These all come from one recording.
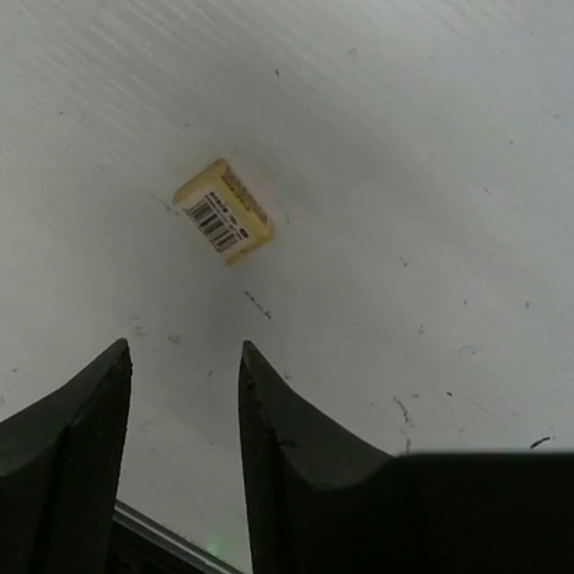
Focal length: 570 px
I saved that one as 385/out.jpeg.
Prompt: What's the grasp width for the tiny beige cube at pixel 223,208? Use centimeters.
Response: 2.3 cm

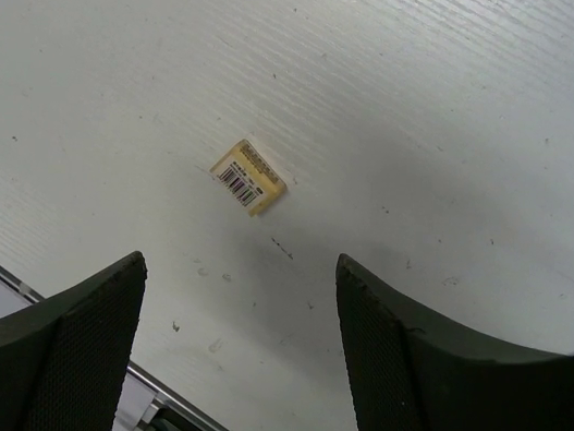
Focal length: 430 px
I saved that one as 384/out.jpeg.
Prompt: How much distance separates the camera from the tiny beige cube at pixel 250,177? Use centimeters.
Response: 20.9 cm

